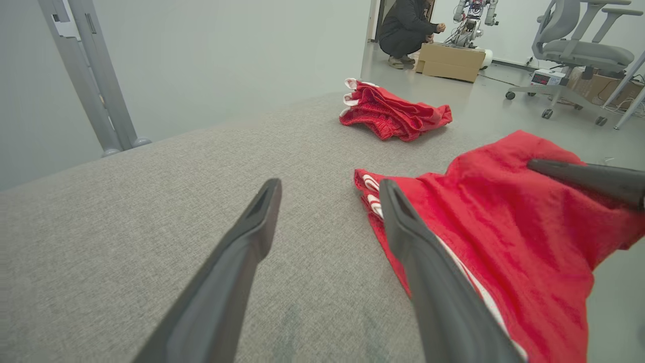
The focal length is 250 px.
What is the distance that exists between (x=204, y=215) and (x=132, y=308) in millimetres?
81

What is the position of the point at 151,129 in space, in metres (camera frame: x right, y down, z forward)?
(-0.418, -0.109, 0.592)

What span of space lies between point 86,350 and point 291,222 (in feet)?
0.465

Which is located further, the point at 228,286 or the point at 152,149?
the point at 152,149

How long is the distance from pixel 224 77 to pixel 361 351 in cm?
72.2

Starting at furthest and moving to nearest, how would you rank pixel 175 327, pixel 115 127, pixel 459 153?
pixel 115 127, pixel 459 153, pixel 175 327

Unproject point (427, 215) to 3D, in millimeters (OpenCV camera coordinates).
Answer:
(99, 38, 229)

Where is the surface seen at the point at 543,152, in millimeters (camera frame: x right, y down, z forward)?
(217, -21, 233)

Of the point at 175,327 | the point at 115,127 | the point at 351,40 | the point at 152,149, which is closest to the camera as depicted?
the point at 175,327

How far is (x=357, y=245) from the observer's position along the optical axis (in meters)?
0.198

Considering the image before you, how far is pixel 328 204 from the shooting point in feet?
0.761

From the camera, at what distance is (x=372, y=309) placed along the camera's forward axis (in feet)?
0.520

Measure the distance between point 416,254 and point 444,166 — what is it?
0.281 meters

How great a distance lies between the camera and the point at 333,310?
0.155 meters

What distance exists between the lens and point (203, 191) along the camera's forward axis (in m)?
0.232

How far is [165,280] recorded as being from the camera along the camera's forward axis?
0.157m

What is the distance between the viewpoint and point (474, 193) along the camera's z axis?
0.242 meters

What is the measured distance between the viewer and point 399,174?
29.2 centimetres

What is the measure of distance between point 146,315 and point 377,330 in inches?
5.42

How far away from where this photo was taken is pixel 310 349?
136mm

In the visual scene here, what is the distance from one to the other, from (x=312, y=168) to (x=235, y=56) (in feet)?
1.844

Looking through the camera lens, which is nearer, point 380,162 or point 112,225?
point 112,225

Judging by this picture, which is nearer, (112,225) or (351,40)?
(112,225)
